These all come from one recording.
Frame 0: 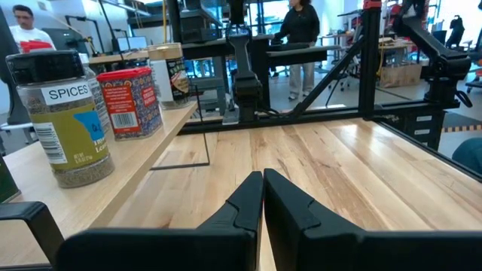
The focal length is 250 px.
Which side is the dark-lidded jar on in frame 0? Left
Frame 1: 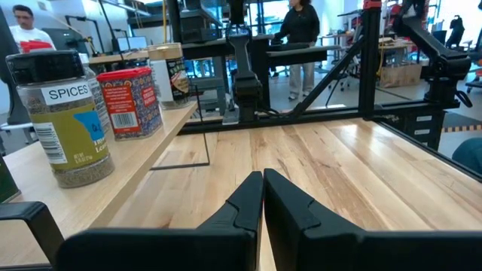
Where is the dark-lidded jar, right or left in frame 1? Left
